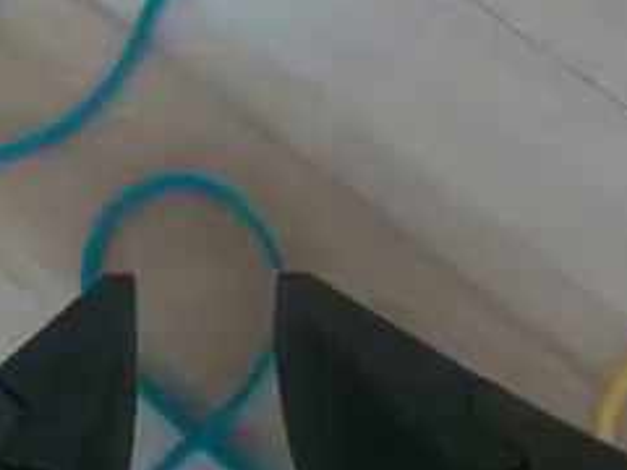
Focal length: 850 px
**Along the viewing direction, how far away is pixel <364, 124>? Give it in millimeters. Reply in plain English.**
Around 123 mm.

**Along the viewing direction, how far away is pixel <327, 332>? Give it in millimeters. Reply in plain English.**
Around 90 mm.

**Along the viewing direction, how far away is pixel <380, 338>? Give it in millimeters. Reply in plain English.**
Around 91 mm.

